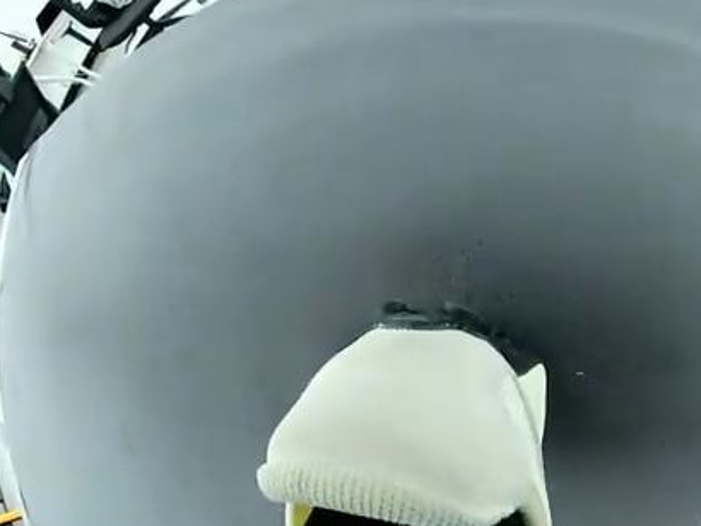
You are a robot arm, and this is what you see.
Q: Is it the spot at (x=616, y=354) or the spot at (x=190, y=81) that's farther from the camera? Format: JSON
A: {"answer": "spot at (x=190, y=81)"}
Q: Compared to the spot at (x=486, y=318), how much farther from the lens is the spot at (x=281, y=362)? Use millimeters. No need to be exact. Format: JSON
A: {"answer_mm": 32}
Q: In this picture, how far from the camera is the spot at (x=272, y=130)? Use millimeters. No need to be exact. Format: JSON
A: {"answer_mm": 216}
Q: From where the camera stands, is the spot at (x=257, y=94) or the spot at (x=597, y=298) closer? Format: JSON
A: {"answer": "spot at (x=597, y=298)"}
